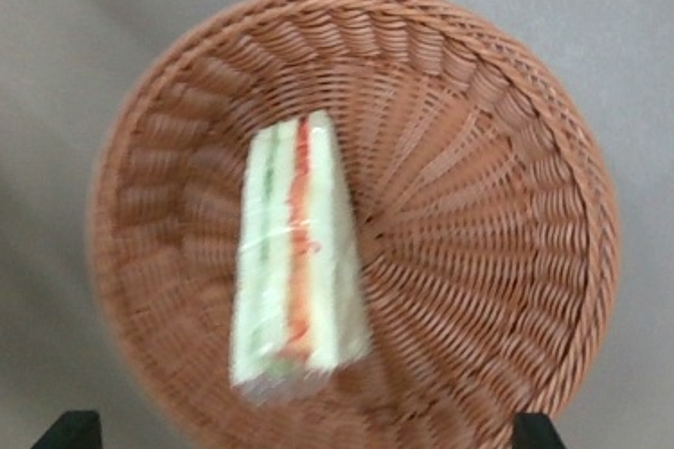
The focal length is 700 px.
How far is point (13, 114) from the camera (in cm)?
44.7
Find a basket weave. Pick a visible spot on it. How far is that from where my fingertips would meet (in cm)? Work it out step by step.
Where the fingertips would meet: at (312, 422), depth ≈ 16.3 cm
Basket weave: at (477, 176), depth ≈ 40.5 cm
Forward = object depth - fingertip depth = 40.5 - 16.3 = 24.2 cm
Right of the fingertips ≈ 7.8 cm
Down from the fingertips ≈ -6.6 cm
Total distance = sqrt(forward^2 + right^2 + down^2) = sqrt(24.2^2 + 7.8^2 + (-6.6)^2) = 26.3 cm
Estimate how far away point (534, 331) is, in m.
0.407
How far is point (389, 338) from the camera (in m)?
0.430
